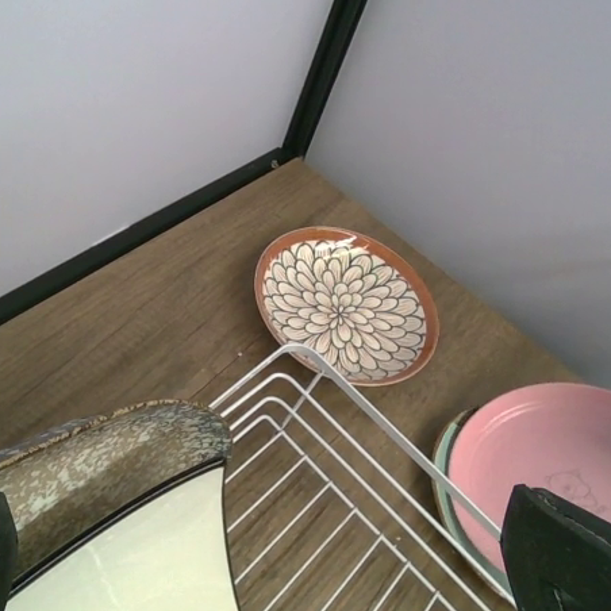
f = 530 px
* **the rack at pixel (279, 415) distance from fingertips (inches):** 16.4
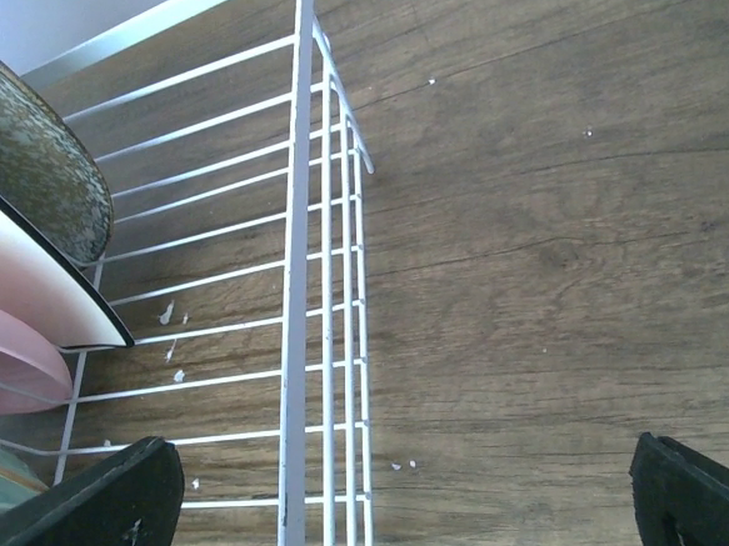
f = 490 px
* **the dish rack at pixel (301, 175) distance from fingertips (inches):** 4.1
